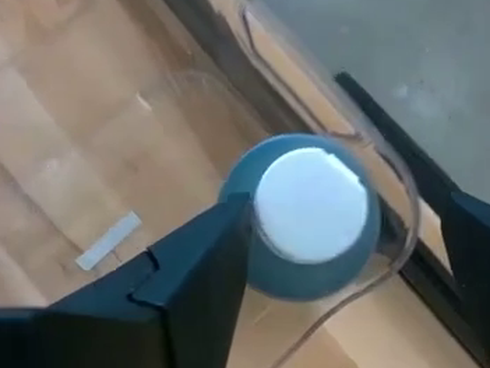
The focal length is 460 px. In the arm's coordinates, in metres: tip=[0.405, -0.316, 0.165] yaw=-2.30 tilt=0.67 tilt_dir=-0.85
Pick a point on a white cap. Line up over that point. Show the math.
White cap: pixel (309, 192)
Where the gripper would land: (358, 216)
Error right in the picture ≈ -0.012 m
Error up in the picture ≈ 0.006 m
Picture right, in the arm's axes = (cos(yaw), sin(yaw)) = (cos(-2.30), sin(-2.30)) = (-0.666, -0.746)
Picture up, in the arm's axes = (-sin(yaw), cos(yaw)) = (0.746, -0.666)
Move = error right · picture right + error up · picture up = -0.012 · (-0.666, -0.746) + 0.006 · (0.746, -0.666) = (0.012, 0.005) m
Target = tip + move = (0.405, -0.316) + (0.012, 0.005) = (0.417, -0.311) m
Length of the move = √(0.012² + 0.005²) = 0.013 m
Lined up before the move (within 0.02 m)? 0.013 < 0.02, so yes
